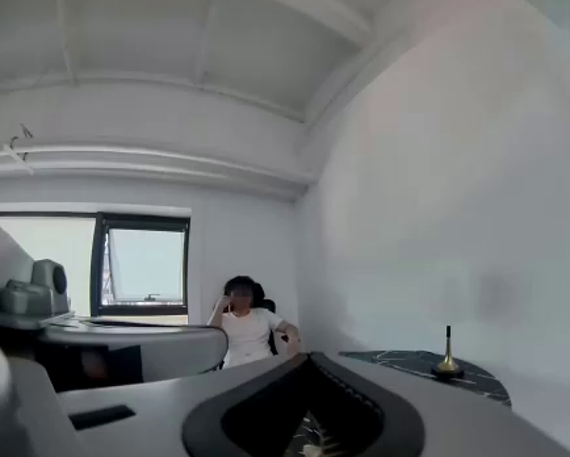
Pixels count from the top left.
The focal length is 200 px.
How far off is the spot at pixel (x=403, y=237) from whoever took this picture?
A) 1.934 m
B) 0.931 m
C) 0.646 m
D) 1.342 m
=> B)
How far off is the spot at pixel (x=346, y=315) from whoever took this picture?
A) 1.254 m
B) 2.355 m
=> A)
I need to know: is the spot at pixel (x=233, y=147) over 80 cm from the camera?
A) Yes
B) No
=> A)
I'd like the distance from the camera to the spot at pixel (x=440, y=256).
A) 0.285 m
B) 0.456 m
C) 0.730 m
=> C)
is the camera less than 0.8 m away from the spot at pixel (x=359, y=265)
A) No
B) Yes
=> A)
